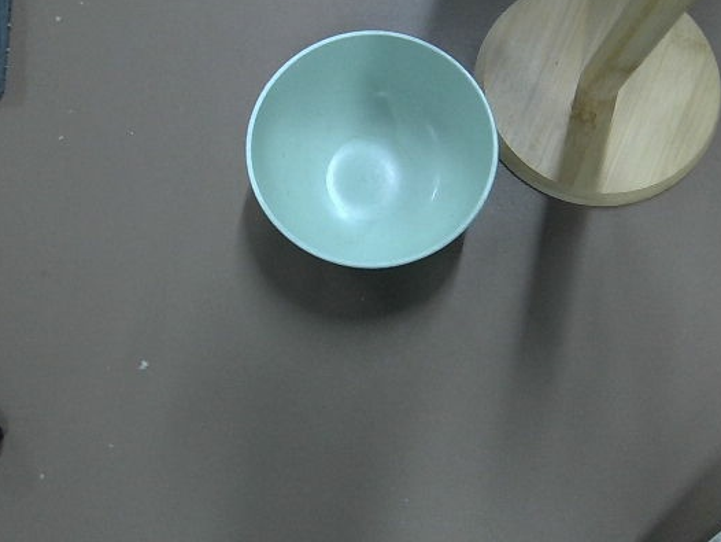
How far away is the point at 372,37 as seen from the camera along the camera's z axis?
0.348m

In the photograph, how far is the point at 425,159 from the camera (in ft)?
1.236

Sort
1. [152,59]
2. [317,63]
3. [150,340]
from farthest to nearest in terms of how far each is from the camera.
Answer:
[152,59] → [150,340] → [317,63]

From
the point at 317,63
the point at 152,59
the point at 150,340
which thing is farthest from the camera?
the point at 152,59

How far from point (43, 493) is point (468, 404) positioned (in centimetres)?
24.7

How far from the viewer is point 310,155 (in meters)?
0.373

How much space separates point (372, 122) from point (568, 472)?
230mm

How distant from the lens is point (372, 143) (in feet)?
1.258

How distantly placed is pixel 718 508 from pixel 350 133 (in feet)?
0.965

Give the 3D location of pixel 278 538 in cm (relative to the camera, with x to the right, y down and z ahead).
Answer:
(-4.5, 14.8, 35.3)

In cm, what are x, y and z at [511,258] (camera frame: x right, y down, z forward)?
(9.0, -0.7, 37.9)

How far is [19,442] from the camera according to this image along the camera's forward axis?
1.197ft

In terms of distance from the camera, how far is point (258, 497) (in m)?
0.357

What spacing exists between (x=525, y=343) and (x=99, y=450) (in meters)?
0.253

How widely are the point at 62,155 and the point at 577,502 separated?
14.57 inches

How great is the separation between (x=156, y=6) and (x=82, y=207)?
144 mm

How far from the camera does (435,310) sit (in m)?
0.375

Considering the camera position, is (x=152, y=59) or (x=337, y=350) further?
(x=152, y=59)

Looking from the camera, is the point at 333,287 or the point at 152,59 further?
the point at 152,59

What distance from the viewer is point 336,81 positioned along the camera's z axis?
1.193ft

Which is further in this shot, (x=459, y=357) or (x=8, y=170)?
(x=8, y=170)

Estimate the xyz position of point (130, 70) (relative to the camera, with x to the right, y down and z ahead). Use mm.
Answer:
(-149, -130, 406)

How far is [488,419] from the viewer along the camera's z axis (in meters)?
0.363
